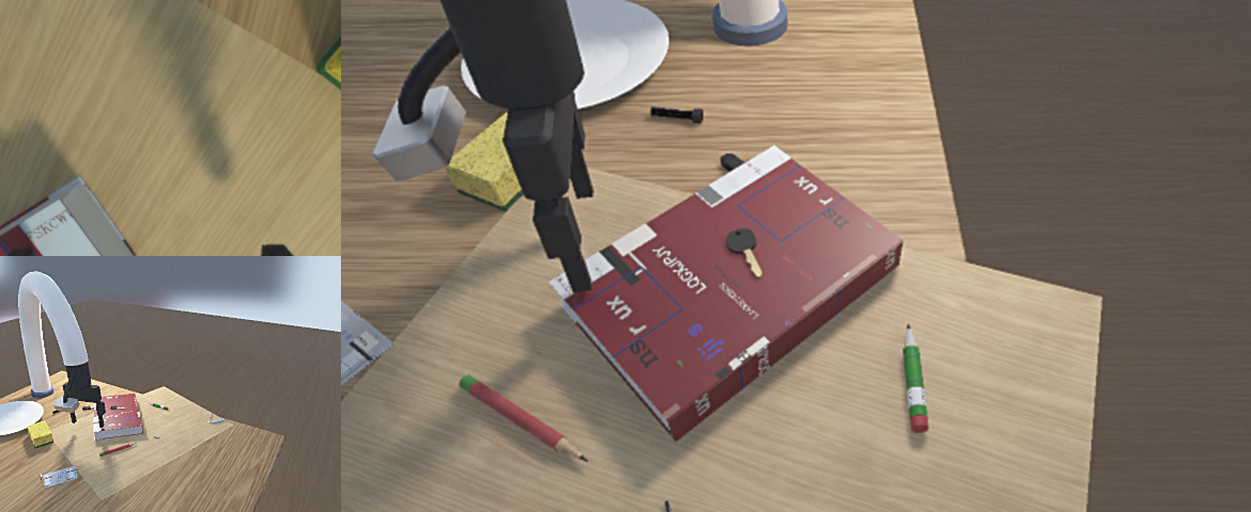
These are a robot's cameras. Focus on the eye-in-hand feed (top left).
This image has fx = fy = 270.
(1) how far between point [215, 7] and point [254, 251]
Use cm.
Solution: 13.1 cm.
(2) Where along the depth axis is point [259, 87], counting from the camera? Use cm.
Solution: 13.9 cm.
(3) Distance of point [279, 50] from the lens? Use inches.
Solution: 5.4 in.
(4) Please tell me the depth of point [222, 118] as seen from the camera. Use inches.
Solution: 5.5 in.
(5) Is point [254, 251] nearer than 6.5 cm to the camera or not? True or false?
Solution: False.
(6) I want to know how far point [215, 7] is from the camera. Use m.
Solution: 0.133 m.
